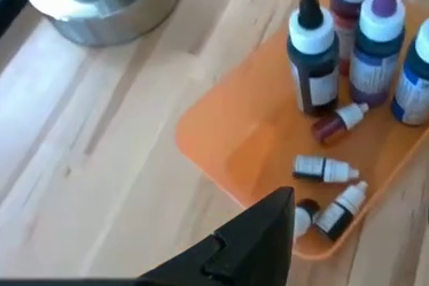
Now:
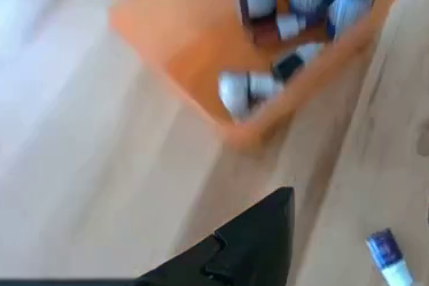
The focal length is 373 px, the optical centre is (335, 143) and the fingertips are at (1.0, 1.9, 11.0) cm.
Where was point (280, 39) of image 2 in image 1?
[344, 125]
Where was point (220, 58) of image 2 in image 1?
[283, 146]
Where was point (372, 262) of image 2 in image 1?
out of view
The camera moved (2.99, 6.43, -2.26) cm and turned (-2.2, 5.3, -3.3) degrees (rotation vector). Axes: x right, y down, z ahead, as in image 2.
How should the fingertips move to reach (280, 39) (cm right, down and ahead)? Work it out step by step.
Match in image 1: (344, 125)
Lens distortion: small
With the camera's turn undone = (344, 125) rotated by (2.2, -5.3, 3.3) degrees = (311, 110)
Disparity in y = 110 - 39 = 71 px
Pixels from centre = 110 - 143 = -33 px
Depth = (focal length × move down - pixels from centre × move ahead) / disparity = (373 × 6.43 - (-33) × (-2.26)) / 71 = (2398.39 - 74.58) / 71 = 2323.81 / 71 = 32.7 cm
Right of the camera = (x - centre x) × depth / focal length = (280 - 335) × 32.7 / 373 = -4.8 cm
Down from the camera = (y - centre y) × depth / focal length = (39 - 143) × 32.7 / 373 = -9.1 cm
From the fingertips = (right, down, depth) - fingertips = (-4.8, -9.1, 32.7) - (1.0, 1.9, 11.0) = (-5.8, -11.0, 21.7) cm
Would the fingertips close on that exact spot? no
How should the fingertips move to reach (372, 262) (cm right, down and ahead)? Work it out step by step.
Match in image 1: out of view, so can't triangulate
Depth by eye ≈ 28.6 cm
Right of the camera = (x - centre x) × depth / focal length = (372 - 335) × 28.6 / 373 = 2.8 cm
Down from the camera = (y - centre y) × depth / focal length = (262 - 143) × 28.6 / 373 = 9.1 cm
From the fingertips = (right, down, depth) - fingertips = (2.8, 9.1, 28.6) - (1.0, 1.9, 11.0) = (1.8, 7.2, 17.6) cm
Would the fingertips close on that exact spot? no
